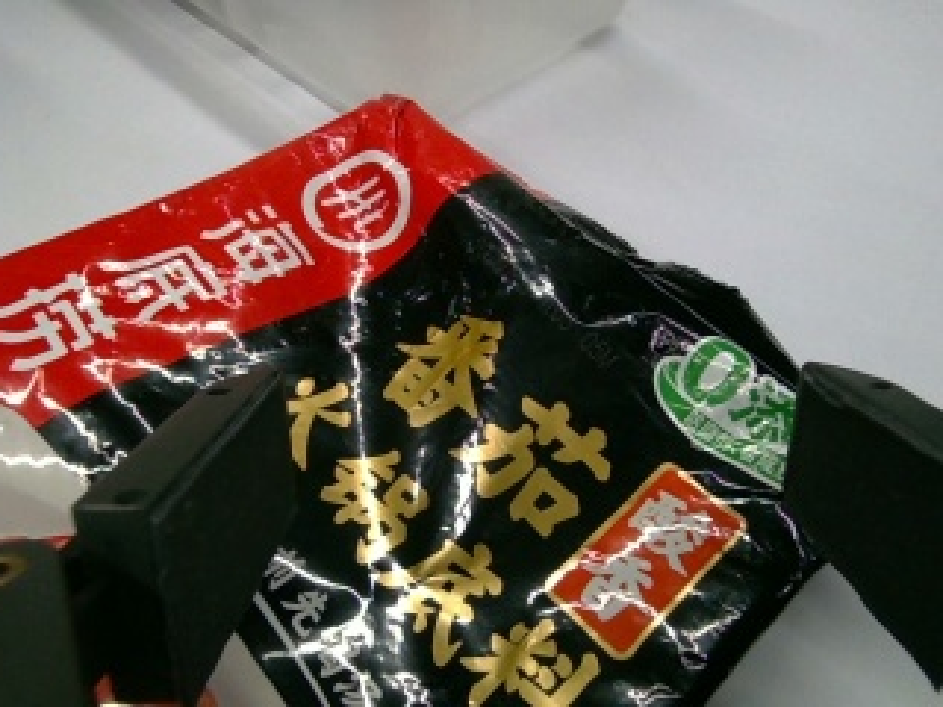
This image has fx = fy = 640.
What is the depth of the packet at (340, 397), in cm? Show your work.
Physical span ≈ 14.4 cm
Edge pixels: (31, 251), (779, 606)
Apparent span = sqrt((779 - 31)^2 + (606 - 251)^2) = 828 px
Distance = focal length * physical span / apparent span = 640 * 14.4 / 828 = 11.1 cm
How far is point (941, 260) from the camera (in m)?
0.188
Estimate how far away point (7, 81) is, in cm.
20.6
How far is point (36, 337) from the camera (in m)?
0.109
